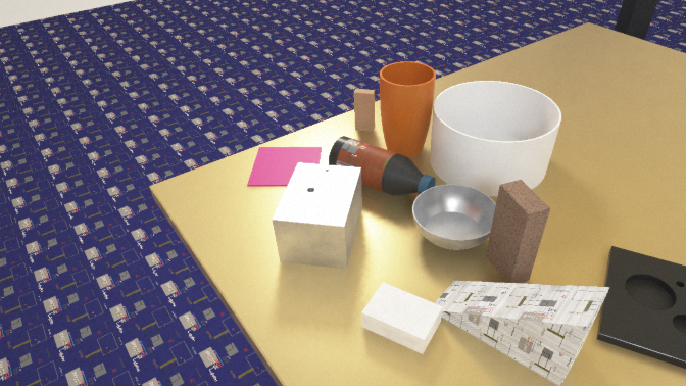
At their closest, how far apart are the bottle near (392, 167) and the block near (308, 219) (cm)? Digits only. 3.0
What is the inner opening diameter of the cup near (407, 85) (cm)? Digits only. 7.8
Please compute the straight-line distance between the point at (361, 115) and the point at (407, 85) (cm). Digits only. 15.3
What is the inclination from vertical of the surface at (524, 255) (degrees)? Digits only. 0
